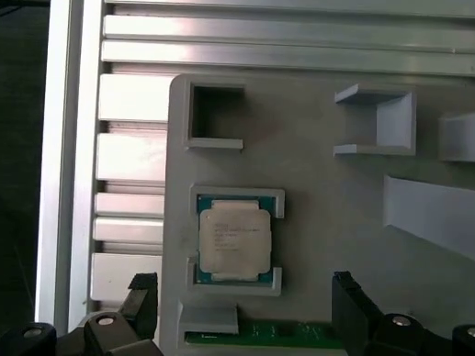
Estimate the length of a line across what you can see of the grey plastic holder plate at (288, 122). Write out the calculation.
Actual span ~ 15.9 cm
Edge pixels: (330, 73), (330, 317)
Span in pixels = 317 - 73 = 244 px
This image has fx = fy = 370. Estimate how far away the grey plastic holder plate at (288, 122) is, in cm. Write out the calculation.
Depth = focal length * actual span / span in pixels = 370 * 15.9 / 244 = 24.1 cm
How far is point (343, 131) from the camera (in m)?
0.236
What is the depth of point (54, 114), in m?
0.244
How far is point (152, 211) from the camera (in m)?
0.243
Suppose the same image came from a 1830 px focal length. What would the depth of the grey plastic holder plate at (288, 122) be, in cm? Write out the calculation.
Depth = focal length * actual span / span in pixels = 1830 * 15.9 / 244 = 119.2 cm
